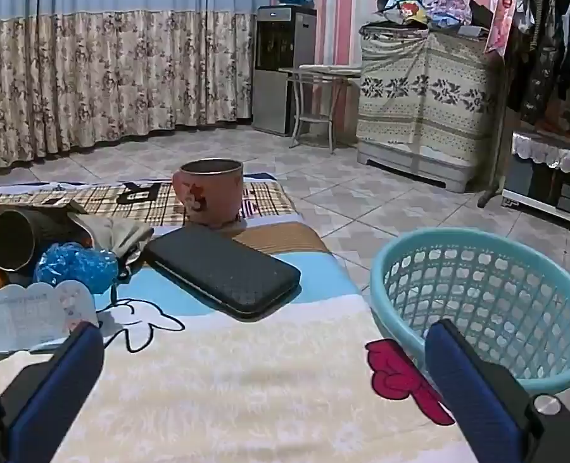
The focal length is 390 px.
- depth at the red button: no red button in view
- black case position in the image: x=226, y=270
- pixel of the pink mug: x=209, y=190
- distance camera to the light blue plastic basket near x=489, y=299: 0.45 m
